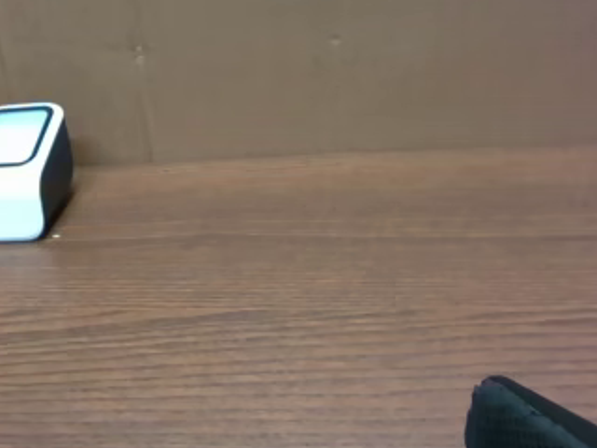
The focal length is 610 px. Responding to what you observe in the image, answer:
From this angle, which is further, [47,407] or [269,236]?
[269,236]

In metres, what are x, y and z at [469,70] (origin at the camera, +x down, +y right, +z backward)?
(-0.143, 0.154, -0.589)

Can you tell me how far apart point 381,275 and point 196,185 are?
0.219 m

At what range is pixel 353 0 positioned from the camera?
0.558 meters

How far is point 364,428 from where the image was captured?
32.9 centimetres

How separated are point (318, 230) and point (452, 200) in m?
0.119

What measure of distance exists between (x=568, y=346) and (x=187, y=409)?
21.9cm

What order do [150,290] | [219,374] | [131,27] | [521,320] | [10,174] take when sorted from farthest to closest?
[131,27]
[10,174]
[150,290]
[521,320]
[219,374]

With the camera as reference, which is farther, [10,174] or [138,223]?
[138,223]

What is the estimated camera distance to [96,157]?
2.089 ft

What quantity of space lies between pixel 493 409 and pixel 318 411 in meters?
0.253

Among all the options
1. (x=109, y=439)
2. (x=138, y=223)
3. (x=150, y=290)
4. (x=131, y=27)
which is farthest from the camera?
(x=131, y=27)

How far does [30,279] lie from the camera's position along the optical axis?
1.482 feet

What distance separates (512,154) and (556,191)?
0.081 meters

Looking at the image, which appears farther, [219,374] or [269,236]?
[269,236]

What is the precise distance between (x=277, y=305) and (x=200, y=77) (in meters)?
0.278

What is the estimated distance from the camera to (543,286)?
1.416ft

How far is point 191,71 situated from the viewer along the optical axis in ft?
1.937

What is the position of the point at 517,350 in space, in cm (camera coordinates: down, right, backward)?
(7.1, 12.2, -38.1)

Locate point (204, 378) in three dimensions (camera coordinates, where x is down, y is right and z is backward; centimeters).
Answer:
(9.1, -5.7, -36.0)

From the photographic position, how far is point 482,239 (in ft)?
1.585

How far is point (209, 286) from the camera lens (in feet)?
1.435

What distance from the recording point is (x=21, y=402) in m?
0.342
